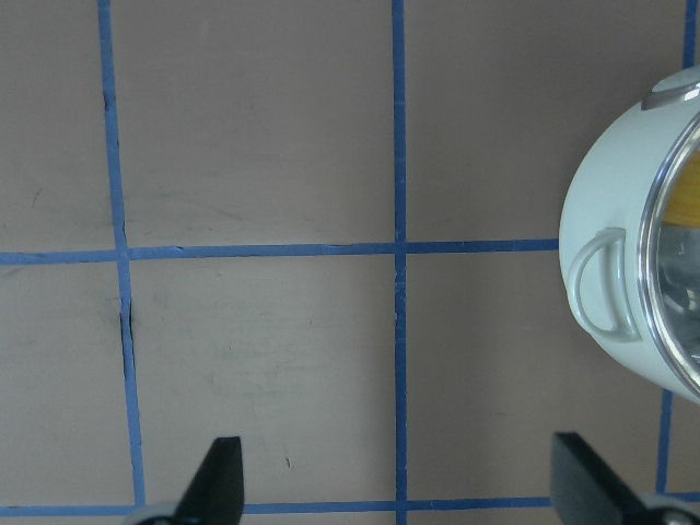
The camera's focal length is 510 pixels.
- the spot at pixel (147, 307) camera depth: 44 centimetres
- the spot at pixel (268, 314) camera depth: 44 centimetres
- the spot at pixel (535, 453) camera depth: 46 centimetres
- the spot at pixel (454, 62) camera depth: 42 centimetres
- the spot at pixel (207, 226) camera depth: 43 centimetres
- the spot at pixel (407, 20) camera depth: 41 centimetres
